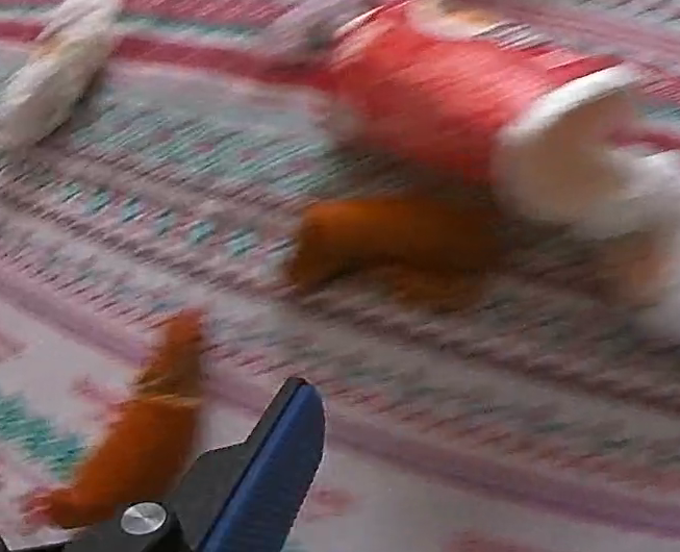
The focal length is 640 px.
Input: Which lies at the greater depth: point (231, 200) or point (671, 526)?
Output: point (231, 200)
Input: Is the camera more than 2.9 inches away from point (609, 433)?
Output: yes
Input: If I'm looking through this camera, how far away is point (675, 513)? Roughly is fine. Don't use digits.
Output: six inches
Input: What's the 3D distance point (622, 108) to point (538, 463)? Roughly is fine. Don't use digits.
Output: four inches
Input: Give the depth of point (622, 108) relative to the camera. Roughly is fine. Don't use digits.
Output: six inches
